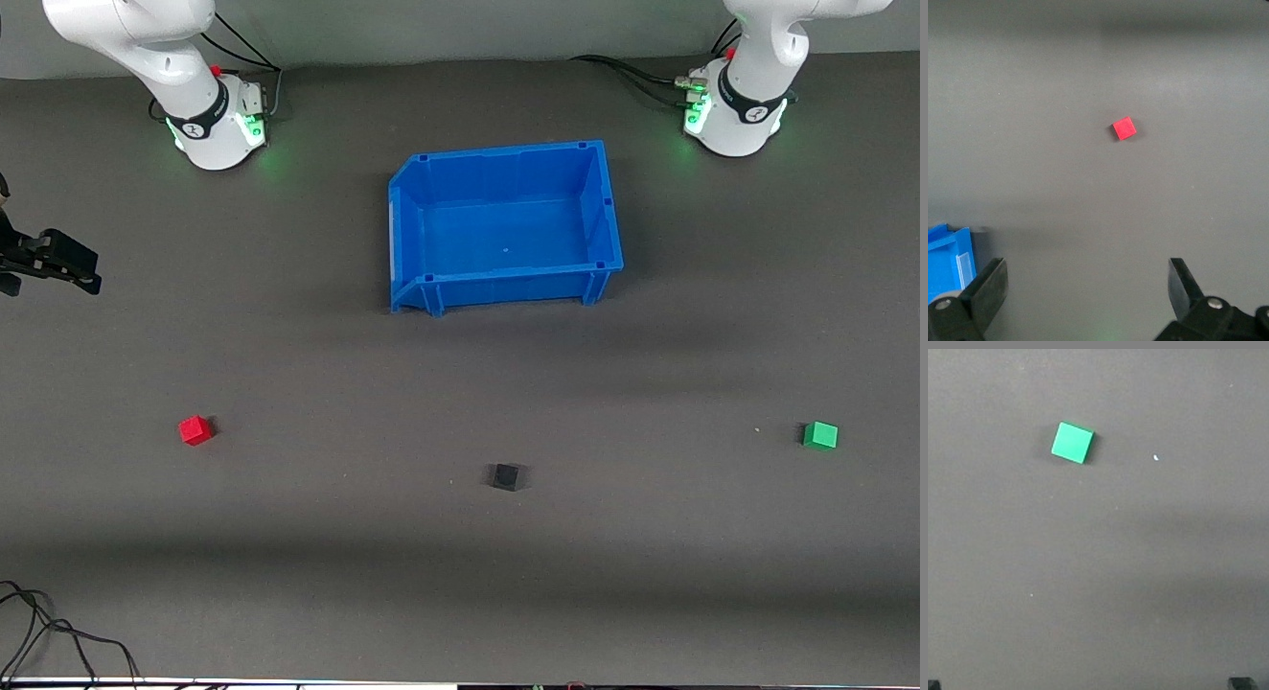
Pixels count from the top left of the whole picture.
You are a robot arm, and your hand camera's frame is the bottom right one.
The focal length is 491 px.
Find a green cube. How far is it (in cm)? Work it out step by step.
Position in the image: (1072, 444)
Edge pixels: (1054, 436), (1090, 448)
Span in the image = sqrt((1090 - 1054)^2 + (448 - 436)^2) = 38 px
Physical span ≈ 4.1 cm
Depth = focal length * physical span / span in the image = 491 * 4.1 / 38 = 53.0 cm
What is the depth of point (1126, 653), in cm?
62.6
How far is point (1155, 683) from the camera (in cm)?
63.5
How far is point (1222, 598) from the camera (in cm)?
60.5
